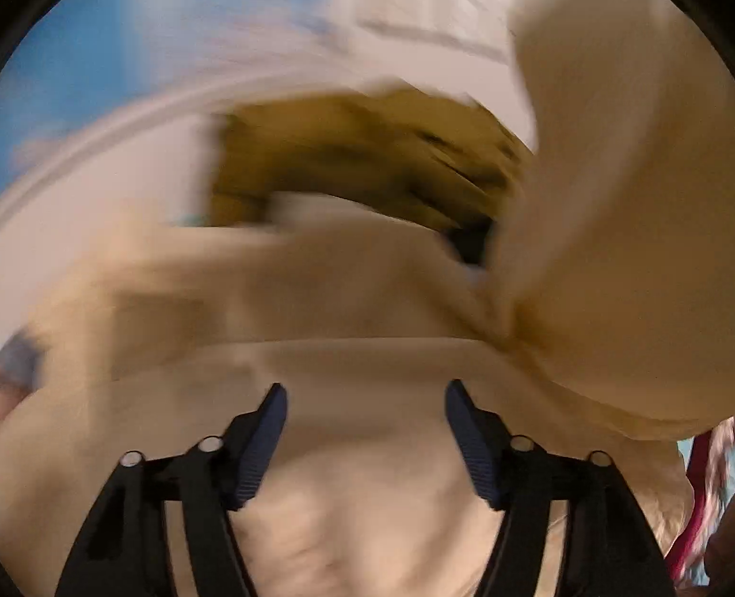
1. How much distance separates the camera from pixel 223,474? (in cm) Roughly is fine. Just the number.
6
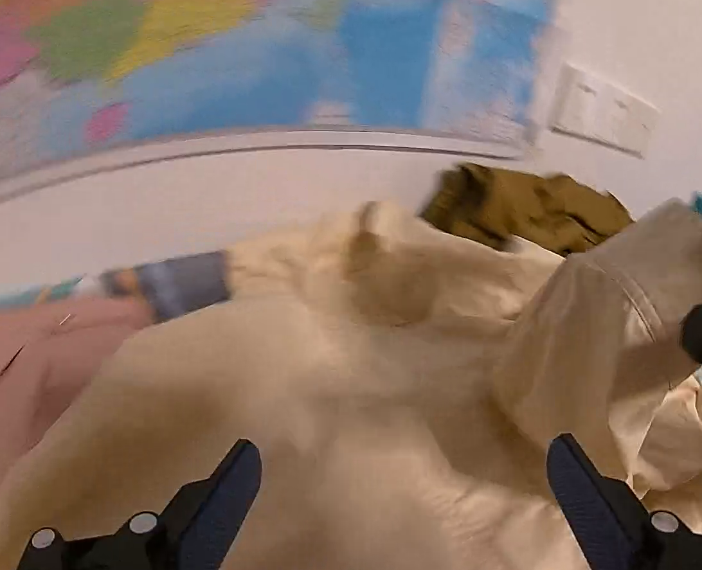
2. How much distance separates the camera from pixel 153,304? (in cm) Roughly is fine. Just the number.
33
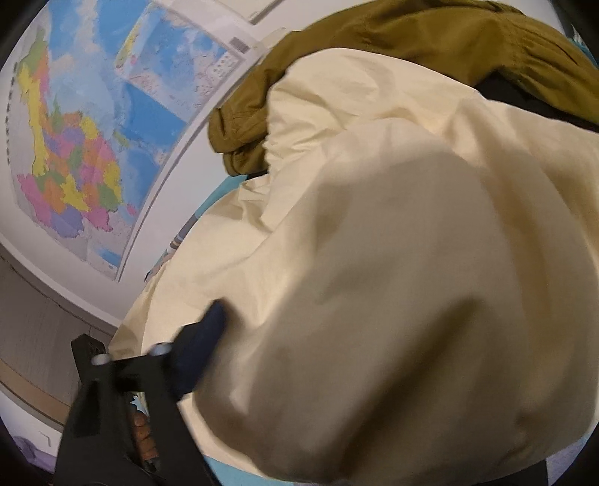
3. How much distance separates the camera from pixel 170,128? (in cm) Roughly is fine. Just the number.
29
